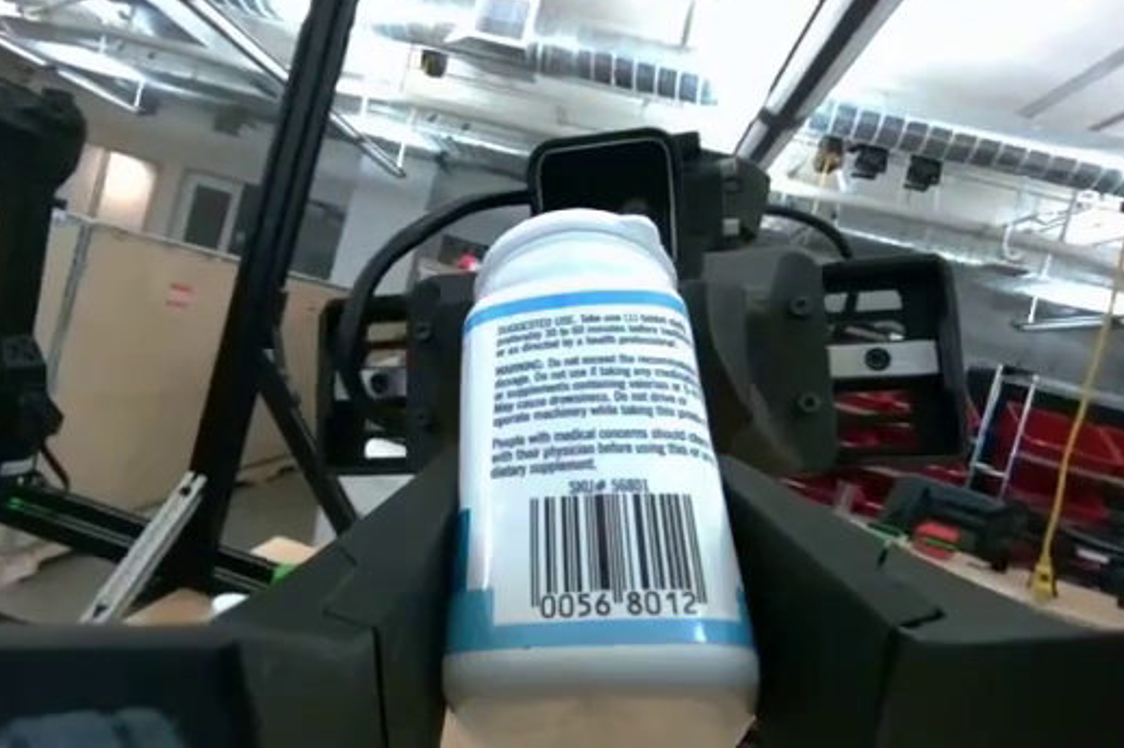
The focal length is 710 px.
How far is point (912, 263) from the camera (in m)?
0.19
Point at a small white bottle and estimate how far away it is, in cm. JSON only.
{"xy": [599, 658], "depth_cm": 7.4}
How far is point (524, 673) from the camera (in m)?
0.07
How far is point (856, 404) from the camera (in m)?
0.20
